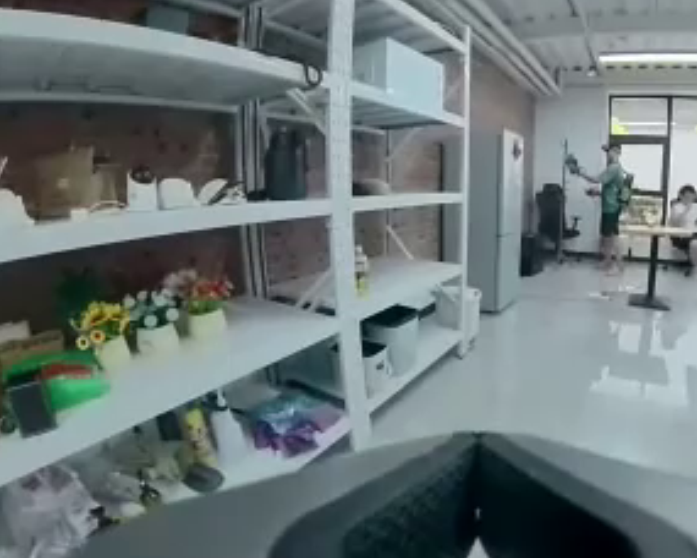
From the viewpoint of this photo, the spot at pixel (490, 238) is 2.63 meters away.
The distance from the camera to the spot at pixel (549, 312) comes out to 2.72 meters.
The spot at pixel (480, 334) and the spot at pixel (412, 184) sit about 1.18 meters from each other.
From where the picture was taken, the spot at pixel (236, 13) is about 1.42 meters away.
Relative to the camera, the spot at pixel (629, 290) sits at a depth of 3.02 meters.
